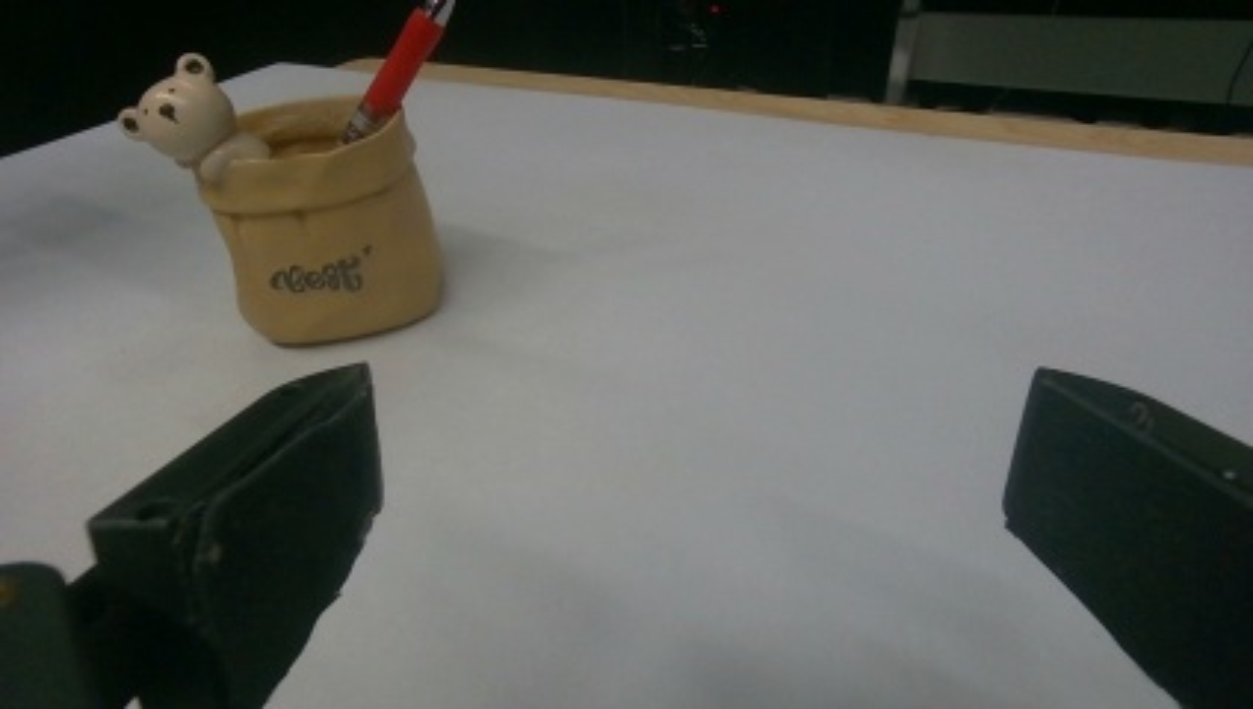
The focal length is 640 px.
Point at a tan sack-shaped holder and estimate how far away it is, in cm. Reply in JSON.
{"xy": [320, 208], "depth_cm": 22.2}
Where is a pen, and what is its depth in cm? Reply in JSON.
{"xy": [388, 96], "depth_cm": 23.0}
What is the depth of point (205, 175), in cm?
21.1
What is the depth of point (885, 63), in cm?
160.5
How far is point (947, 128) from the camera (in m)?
0.424
